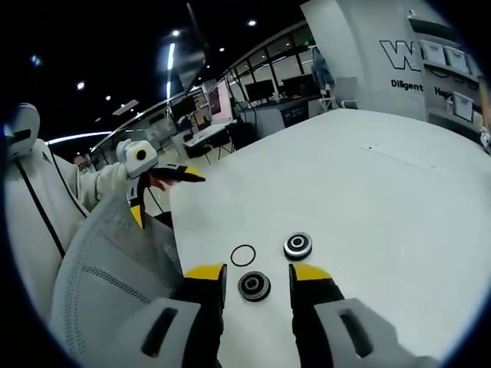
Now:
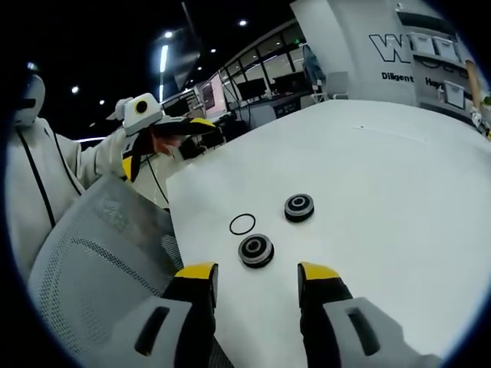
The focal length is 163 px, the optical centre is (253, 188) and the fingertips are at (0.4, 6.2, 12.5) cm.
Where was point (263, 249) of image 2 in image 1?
[261, 287]
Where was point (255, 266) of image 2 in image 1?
[254, 300]
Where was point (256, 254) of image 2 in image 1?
[255, 292]
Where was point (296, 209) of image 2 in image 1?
[295, 250]
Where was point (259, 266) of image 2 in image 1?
[257, 300]
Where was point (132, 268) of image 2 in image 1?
[139, 291]
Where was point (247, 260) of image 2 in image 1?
[246, 296]
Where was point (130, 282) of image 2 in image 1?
[137, 305]
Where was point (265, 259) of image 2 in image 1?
[263, 295]
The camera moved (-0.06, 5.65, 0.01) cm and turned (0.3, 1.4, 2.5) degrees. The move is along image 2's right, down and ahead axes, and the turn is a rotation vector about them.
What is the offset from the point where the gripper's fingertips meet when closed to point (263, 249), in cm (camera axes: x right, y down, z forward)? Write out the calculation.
In image 1: (261, 287)
Lens distortion: too large to triangulate
Depth ~ 17.7 cm
Right of the camera ~ 1.2 cm
Down from the camera ~ 7.0 cm
Offset = (right, down, depth) - fingertips = (1.2, 7.0, 17.7) - (0.4, 6.2, 12.5) = (0.8, 0.8, 5.2) cm
Between the fingers? no
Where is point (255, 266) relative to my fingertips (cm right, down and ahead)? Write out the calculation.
In image 1: (254, 300)
Lens distortion: too large to triangulate
Depth ~ 17.4 cm
Right of the camera ~ 0.3 cm
Down from the camera ~ 9.1 cm
Offset = (right, down, depth) - fingertips = (0.3, 9.1, 17.4) - (0.4, 6.2, 12.5) = (-0.1, 2.9, 4.9) cm
Between the fingers? no
